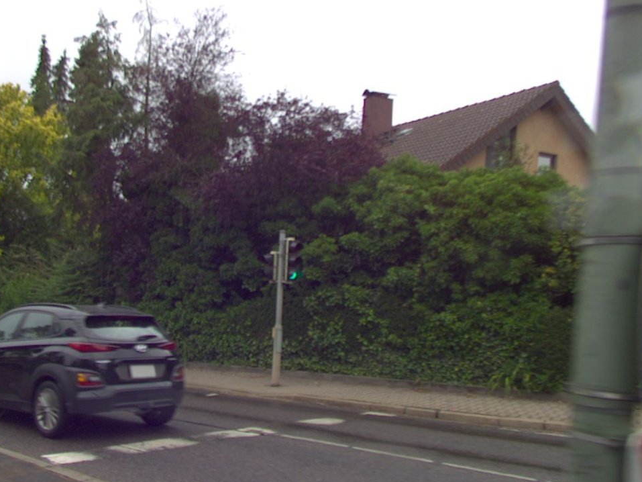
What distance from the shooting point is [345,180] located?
597 inches

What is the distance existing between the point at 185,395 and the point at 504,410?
5.51 meters

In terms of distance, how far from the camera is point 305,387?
13.0m

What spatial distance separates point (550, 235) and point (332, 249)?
4.34 metres

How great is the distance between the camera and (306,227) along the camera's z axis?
15418mm

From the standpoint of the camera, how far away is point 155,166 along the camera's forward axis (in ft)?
59.7

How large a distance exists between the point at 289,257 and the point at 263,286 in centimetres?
355

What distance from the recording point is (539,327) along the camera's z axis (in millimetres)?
12048

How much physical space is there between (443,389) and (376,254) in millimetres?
3006

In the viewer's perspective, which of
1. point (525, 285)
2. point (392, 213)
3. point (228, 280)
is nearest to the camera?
point (525, 285)

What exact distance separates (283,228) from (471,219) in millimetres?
4494

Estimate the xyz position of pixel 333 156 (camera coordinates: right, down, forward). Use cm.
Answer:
(24, -180, 1540)

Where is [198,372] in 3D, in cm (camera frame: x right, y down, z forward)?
(-131, 139, 708)

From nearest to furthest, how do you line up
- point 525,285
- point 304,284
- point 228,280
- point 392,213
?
1. point 525,285
2. point 392,213
3. point 304,284
4. point 228,280

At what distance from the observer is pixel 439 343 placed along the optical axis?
1288 cm

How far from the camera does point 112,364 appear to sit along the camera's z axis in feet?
21.6

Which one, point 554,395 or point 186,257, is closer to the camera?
point 554,395

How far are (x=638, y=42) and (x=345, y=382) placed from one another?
38.2ft

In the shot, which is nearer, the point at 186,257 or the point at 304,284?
the point at 304,284

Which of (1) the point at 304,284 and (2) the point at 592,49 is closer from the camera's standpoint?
(2) the point at 592,49

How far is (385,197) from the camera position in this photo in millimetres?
14244

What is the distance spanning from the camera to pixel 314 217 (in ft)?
51.4

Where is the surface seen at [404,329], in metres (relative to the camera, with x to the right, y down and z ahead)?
(1.59, 1.69, 13.40)
